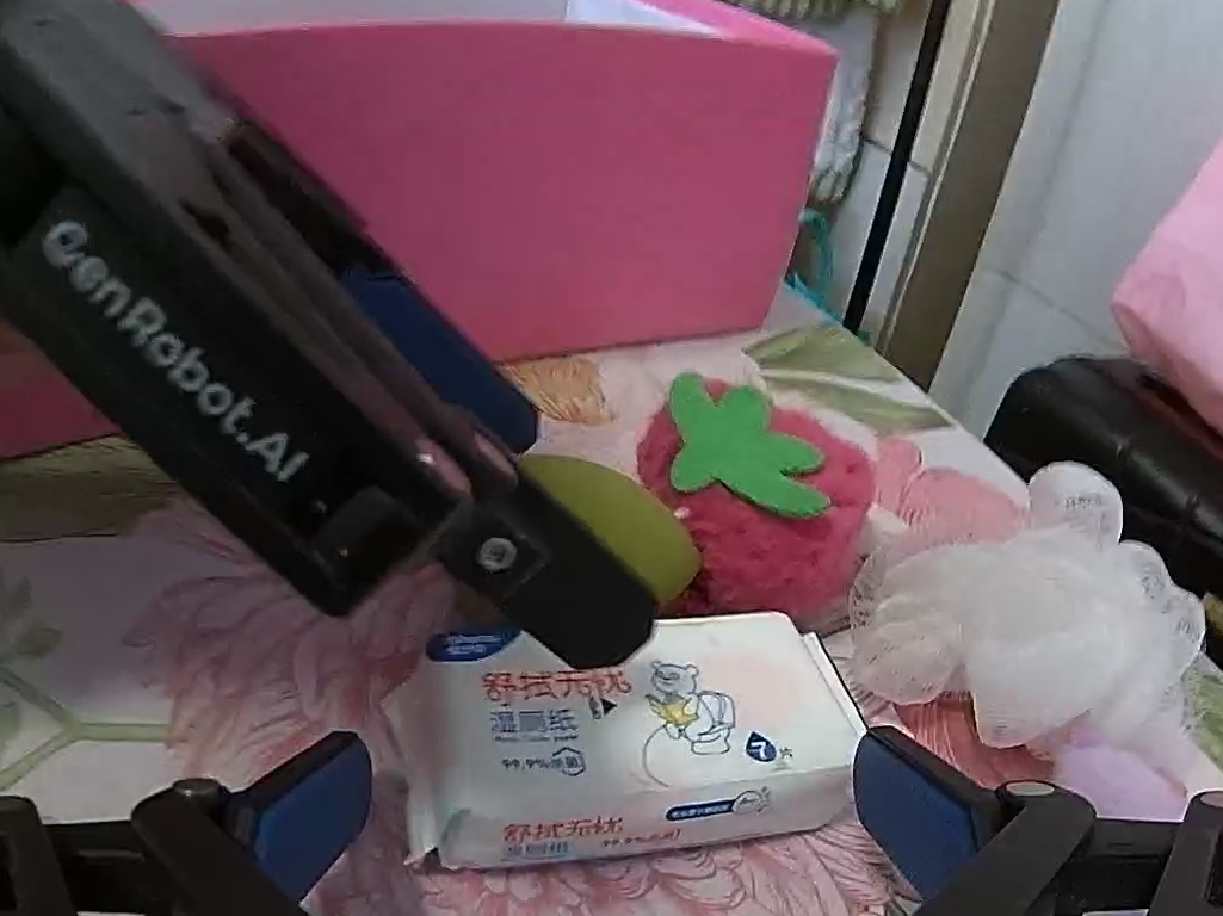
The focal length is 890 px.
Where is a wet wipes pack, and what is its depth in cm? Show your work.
Location: (732, 729)
Edge pixels: (407, 755), (862, 720)
Size in the image = √((862 − 407)² + (755 − 720)²) = 456 px
Physical size ≈ 8.6 cm
Depth = focal length × physical size / size in the image = 890 × 8.6 / 456 = 16.8 cm
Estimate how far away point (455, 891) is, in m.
0.15
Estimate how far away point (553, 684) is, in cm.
16.0
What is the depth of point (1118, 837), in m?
0.08
